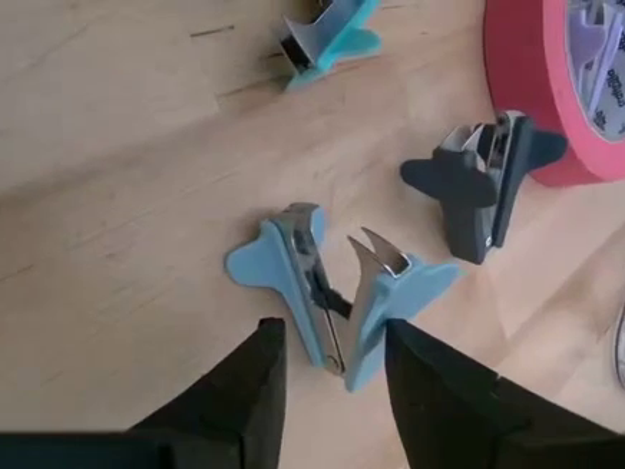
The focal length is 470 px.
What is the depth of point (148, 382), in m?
0.118
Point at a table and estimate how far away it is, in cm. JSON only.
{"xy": [22, 215], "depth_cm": 10.0}
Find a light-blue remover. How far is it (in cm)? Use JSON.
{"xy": [327, 287], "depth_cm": 13.2}
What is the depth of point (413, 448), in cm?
8.7
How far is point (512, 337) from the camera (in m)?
0.213
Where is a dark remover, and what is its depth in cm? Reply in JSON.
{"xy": [473, 181], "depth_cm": 15.3}
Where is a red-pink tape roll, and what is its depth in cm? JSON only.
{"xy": [579, 72], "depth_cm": 20.5}
